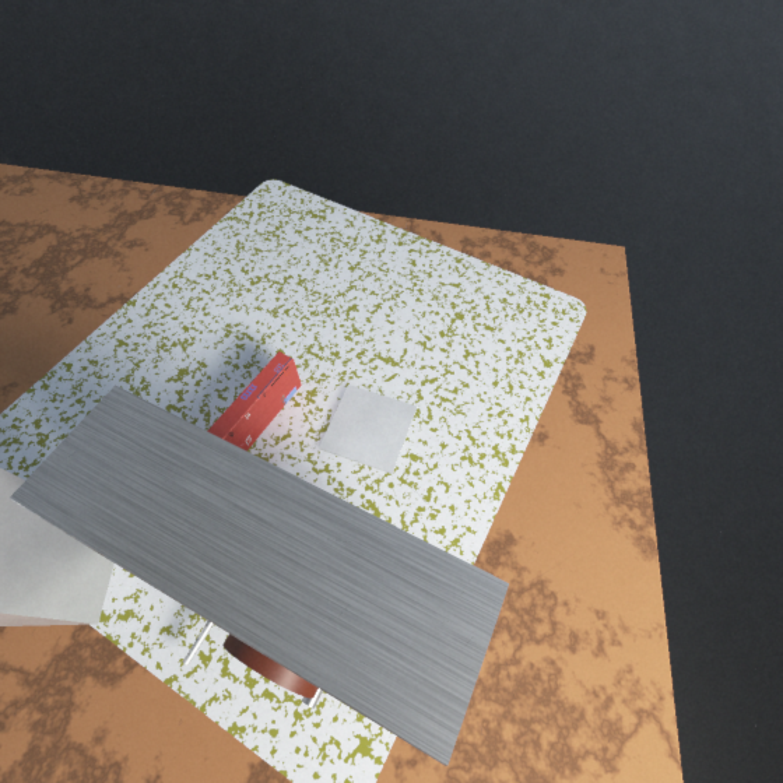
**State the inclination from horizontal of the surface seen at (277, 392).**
90°.

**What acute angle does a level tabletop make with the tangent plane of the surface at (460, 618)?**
0°.

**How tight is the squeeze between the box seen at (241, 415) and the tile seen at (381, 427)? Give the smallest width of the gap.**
4 cm.

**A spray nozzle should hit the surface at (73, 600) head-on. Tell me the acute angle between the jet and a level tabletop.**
0°.

